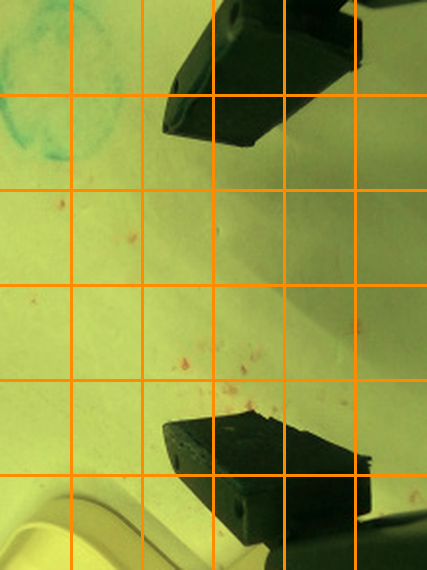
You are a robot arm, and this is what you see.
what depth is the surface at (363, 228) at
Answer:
About 11.3cm.
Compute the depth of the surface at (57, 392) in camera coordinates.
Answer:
About 17.3cm.
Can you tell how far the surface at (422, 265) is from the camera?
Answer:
About 11.0cm.
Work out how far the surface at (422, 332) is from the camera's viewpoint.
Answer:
About 11.4cm.
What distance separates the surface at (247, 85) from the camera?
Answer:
About 8.3cm.
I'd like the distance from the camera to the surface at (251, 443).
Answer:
About 9.0cm.
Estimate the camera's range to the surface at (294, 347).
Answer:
About 12.9cm.
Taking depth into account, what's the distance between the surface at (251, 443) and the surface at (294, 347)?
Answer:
About 4.5cm.
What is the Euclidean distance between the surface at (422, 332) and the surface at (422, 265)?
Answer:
About 1.8cm.
